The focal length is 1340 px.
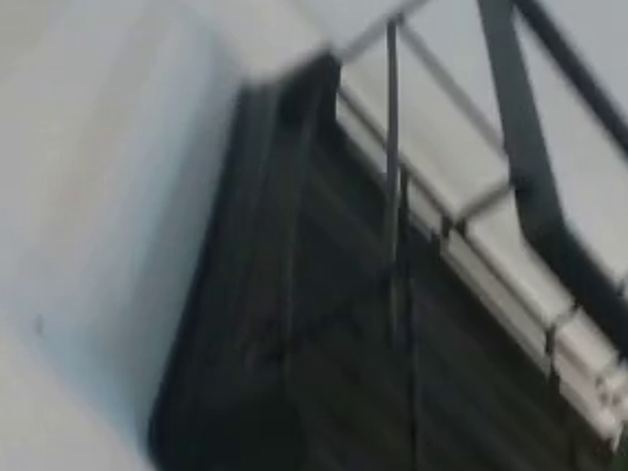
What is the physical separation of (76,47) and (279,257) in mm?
127

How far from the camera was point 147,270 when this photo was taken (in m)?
0.47

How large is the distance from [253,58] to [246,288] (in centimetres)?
28.4

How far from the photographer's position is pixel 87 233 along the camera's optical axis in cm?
45.0

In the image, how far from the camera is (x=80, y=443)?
14.48 inches

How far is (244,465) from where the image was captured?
1.246ft

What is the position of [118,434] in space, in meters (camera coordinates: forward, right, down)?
(0.385, -0.055, 0.057)

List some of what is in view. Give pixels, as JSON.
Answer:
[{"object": "rack", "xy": [412, 449]}]

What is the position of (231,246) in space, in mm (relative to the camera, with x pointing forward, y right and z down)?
(497, -30, 4)

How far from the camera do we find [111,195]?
1.582 feet

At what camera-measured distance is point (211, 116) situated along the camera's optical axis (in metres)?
0.62

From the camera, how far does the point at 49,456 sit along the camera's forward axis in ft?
1.16

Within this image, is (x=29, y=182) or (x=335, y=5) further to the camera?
(x=335, y=5)

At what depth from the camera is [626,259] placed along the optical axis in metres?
0.85

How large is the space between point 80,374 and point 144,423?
0.03m

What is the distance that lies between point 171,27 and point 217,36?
0.05 metres

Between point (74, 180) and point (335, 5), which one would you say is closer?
point (74, 180)
